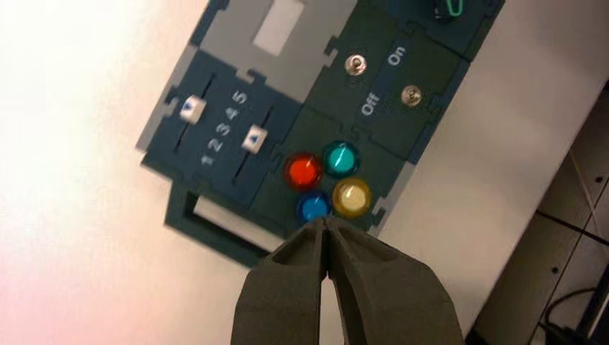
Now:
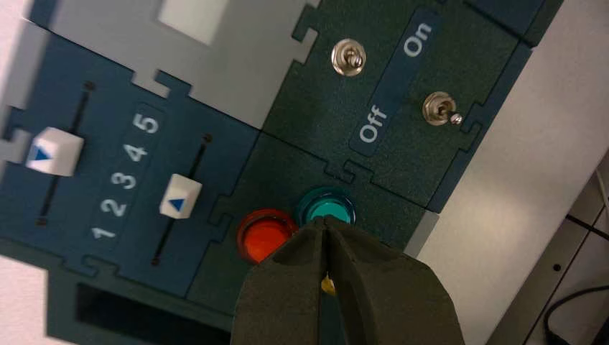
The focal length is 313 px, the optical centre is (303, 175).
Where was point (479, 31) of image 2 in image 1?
[435, 52]
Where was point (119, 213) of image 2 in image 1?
[217, 149]
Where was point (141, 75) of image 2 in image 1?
[240, 72]
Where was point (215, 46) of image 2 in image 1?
[281, 57]
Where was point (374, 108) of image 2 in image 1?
[371, 94]
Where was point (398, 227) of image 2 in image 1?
[387, 171]
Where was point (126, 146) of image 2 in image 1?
[226, 110]
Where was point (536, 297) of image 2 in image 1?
[538, 297]
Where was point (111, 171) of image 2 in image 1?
[217, 123]
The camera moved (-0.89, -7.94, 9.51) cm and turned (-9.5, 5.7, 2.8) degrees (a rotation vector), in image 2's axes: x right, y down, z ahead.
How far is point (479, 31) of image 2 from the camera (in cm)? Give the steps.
Match in image 1: (435, 52)
Lens distortion: small
Corrected for the turn = (435, 52) rotated by (9.5, -5.7, -2.8) degrees = (401, -13)
Shift in x = 401 - 479 = -78 px
Pixels from centre = 401 - 303 = 98 px
Depth = (focal length * move right - pixels from centre * move ahead) / shift = (313 * (-0.89) - 98 * 9.51) / (-78) = (-278.57 - 931.98) / (-78) = -1210.55 / (-78) = 15.5 cm
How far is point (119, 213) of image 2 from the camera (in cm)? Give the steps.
Match in image 1: (217, 149)
Lens distortion: small
Corrected for the turn = (217, 149) rotated by (9.5, -5.7, -2.8) degrees = (177, 99)
Shift in y = 99 - 213 = -114 px
Pixels from centre = 99 - 175 = -76 px
Depth = (focal length * move down - pixels from centre * move ahead) / shift = (313 * (-7.94) - (-76) * 9.51) / (-114) = (-2485.22 - (-722.76)) / (-114) = -1762.46 / (-114) = 15.5 cm
